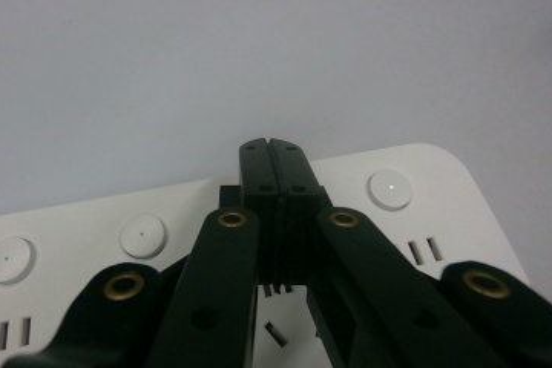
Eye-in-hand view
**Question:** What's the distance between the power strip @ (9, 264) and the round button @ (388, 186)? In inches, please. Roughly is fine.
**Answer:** I get 5 inches.

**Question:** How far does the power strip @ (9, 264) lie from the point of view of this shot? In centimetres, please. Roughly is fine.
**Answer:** It's about 10 centimetres away.

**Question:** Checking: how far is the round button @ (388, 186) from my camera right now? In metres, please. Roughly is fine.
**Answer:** Maybe 0.11 metres.

